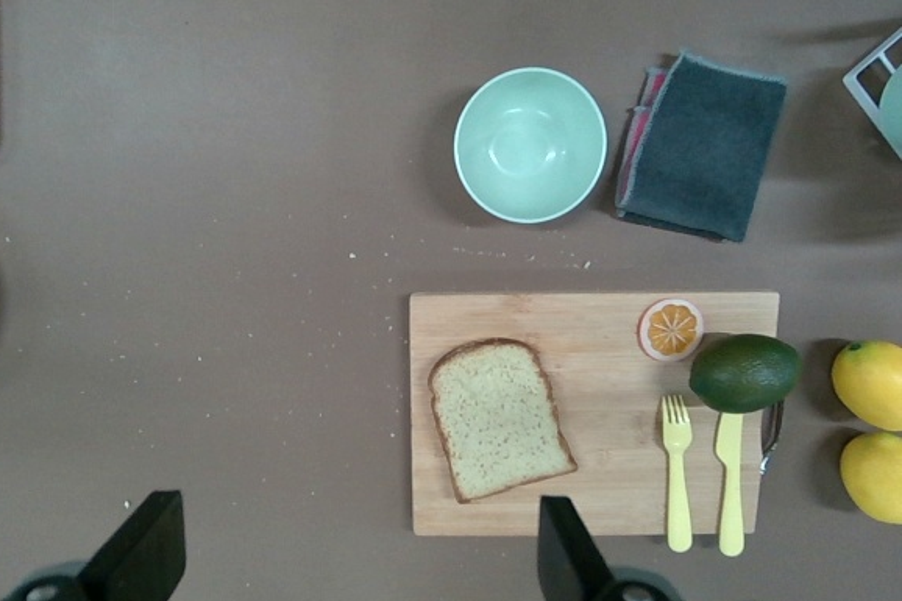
Distance of the wooden cutting board at pixel column 609, row 387 from the gripper fingertips?
435 millimeters
Q: how far are the fingertips from the green fruit at pixel column 743, row 372?
429 millimeters
Relative to the hand, does the orange slice at pixel column 671, row 327 fall on the left or right?
right
What's the approach-axis offset to the orange slice at pixel column 671, row 327 from the fingertips?
369 millimeters
